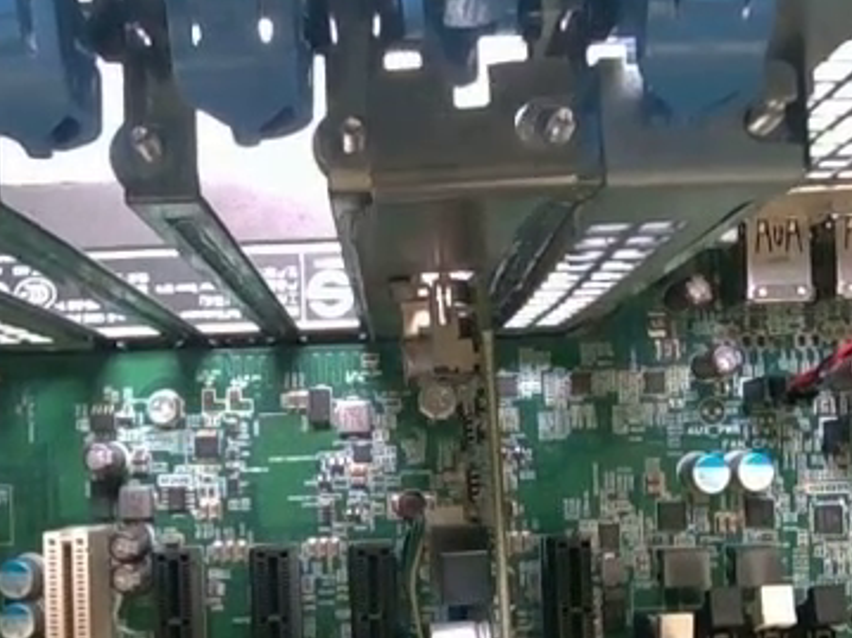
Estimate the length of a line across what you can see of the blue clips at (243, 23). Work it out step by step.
True size ≈ 1.2 cm
Edge pixels: (170, 33), (304, 16)
Size in the image = √((304 - 170)² + (33 - 16)²) = 135 px
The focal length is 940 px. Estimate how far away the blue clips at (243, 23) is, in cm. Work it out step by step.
Distance = focal length × true size / size in the image = 940 × 1.2 / 135 = 8.4 cm
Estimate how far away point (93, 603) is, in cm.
19.0
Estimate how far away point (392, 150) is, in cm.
9.3
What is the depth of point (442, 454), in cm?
20.1
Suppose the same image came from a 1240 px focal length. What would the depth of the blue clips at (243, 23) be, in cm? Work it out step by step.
Distance = focal length × true size / size in the image = 1240 × 1.2 / 135 = 11.0 cm
